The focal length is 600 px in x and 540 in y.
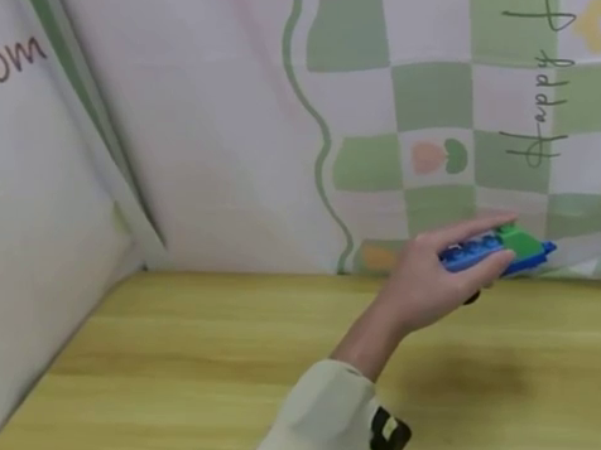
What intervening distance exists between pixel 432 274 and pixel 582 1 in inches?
11.77

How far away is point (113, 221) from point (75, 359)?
0.604 feet

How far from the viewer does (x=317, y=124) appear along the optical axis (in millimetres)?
660

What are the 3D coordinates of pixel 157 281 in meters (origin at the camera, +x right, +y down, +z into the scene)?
(-0.188, 0.082, 0.903)

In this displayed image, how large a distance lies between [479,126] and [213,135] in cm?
30.2

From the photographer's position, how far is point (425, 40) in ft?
1.818

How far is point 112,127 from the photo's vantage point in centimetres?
74.8

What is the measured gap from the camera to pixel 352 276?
86.0cm

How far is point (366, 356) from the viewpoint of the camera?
47.6 cm

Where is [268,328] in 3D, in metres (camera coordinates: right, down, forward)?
(-0.035, 0.137, 0.778)

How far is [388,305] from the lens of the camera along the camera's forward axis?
487mm

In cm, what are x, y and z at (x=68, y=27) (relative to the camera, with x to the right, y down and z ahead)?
(-23.8, -23.1, 66.7)

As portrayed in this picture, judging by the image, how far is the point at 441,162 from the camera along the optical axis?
26.20 inches

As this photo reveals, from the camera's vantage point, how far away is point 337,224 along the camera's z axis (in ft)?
2.535

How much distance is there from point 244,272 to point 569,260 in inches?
17.63

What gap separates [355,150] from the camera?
67.0 cm
